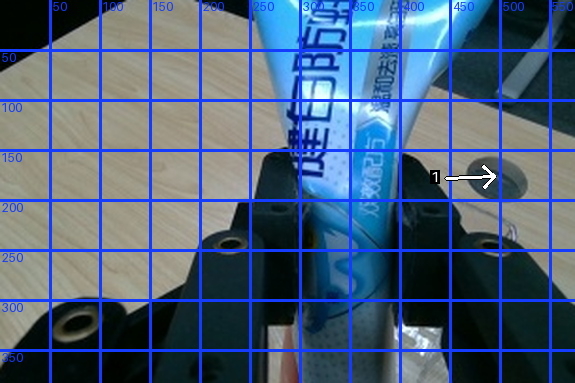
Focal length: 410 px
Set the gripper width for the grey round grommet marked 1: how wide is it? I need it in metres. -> 0.051 m
